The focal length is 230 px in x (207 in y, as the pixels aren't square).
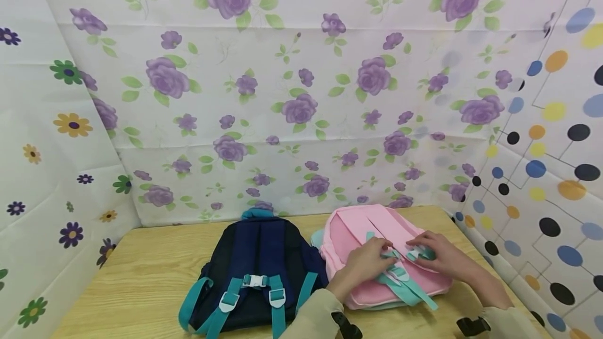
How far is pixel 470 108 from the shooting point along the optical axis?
0.59 m

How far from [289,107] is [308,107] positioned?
0.151 ft

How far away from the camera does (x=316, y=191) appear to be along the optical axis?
724 mm

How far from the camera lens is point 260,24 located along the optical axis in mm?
452

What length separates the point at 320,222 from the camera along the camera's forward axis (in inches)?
27.96

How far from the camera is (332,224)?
65.5 cm

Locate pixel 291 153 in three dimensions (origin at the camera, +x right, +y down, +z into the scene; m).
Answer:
(-0.032, -0.052, 0.639)

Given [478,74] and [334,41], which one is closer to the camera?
[334,41]

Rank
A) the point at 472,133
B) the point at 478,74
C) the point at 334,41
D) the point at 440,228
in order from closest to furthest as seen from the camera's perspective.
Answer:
the point at 334,41, the point at 478,74, the point at 472,133, the point at 440,228

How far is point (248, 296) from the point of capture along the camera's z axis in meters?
0.49

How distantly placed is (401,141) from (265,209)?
0.47m

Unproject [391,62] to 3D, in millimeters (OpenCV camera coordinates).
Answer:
(199, -272, 523)

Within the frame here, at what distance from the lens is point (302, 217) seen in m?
0.75

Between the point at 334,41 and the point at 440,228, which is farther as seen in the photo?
the point at 440,228

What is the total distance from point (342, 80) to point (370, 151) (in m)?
0.23

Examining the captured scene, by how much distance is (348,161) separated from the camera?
667mm

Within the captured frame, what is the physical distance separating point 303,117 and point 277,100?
0.263ft

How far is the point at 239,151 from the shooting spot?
61.9cm

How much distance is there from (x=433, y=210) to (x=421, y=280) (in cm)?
31.3

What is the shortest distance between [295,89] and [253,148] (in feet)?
0.66

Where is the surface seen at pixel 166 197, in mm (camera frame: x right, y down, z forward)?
(-395, 89, 667)

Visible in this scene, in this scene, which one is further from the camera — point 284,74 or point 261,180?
point 261,180

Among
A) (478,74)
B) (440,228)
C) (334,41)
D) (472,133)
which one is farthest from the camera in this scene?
(440,228)
